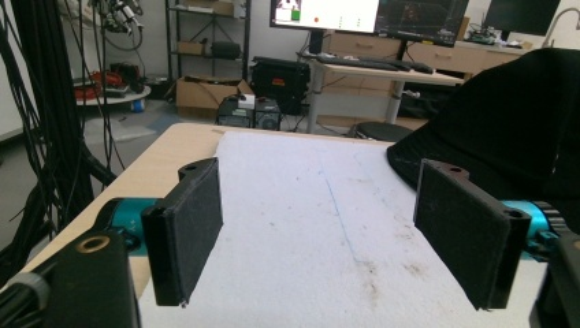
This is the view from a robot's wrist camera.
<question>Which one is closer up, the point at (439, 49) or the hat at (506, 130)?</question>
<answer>The hat at (506, 130).</answer>
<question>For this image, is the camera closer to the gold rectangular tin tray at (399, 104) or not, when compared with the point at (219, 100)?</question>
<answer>I can't find the gold rectangular tin tray in this picture.</answer>
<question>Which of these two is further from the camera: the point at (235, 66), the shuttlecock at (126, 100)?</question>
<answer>I don't see any shuttlecock in this image.</answer>
